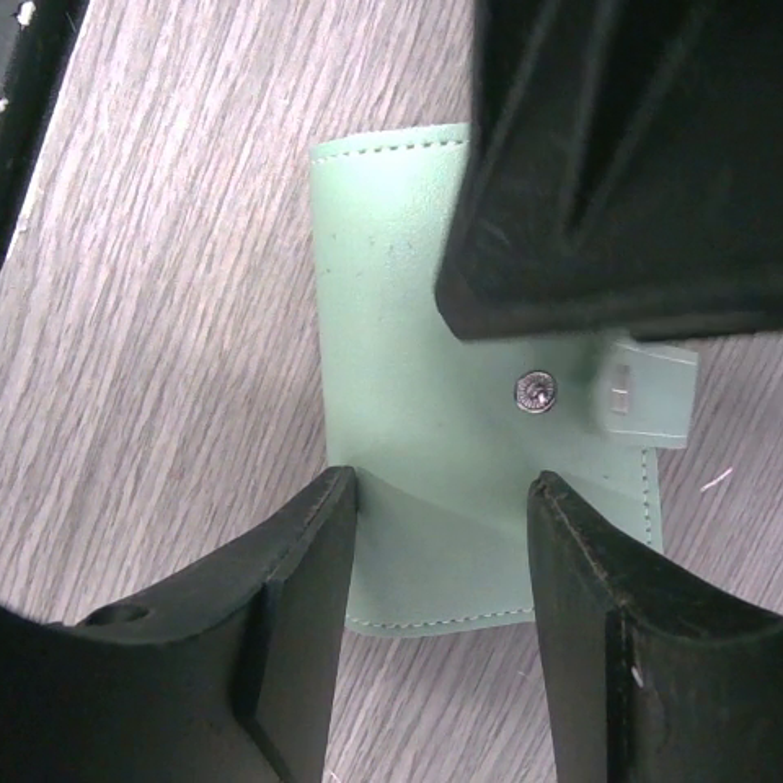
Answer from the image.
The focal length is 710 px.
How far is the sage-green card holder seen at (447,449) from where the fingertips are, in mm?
9 mm
